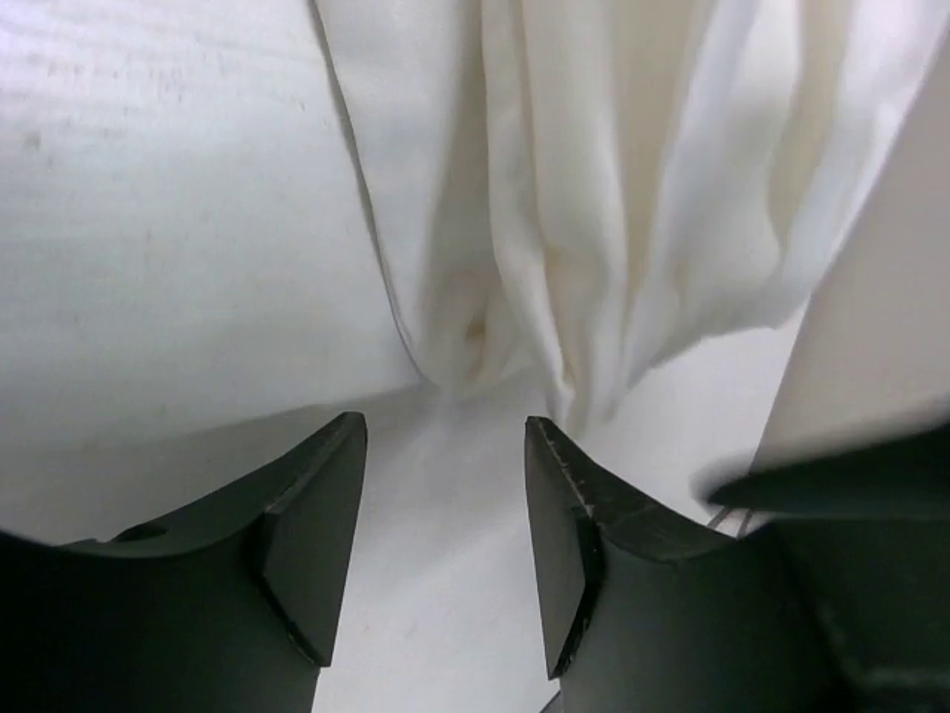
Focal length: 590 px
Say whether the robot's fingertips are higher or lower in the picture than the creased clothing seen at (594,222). lower
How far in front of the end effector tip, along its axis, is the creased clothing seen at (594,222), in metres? 0.029
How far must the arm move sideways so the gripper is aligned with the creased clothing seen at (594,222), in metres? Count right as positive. 0.035
